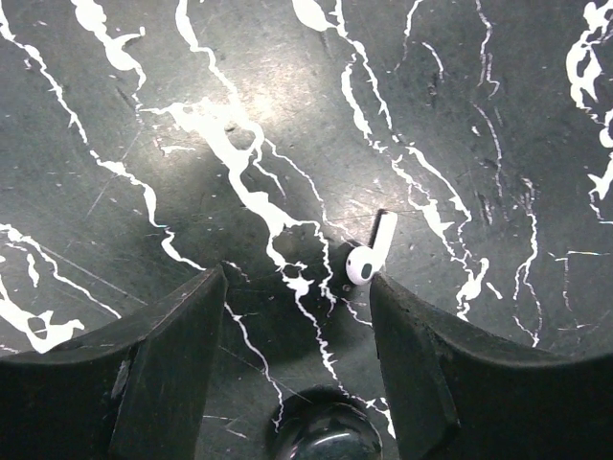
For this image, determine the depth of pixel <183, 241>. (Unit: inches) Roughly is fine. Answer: 6
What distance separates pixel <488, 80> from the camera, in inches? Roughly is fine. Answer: 6
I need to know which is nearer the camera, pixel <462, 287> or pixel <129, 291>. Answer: pixel <129, 291>
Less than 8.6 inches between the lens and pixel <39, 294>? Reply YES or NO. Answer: YES.
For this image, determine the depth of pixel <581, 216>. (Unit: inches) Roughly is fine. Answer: 7
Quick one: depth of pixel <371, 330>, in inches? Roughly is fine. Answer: 7
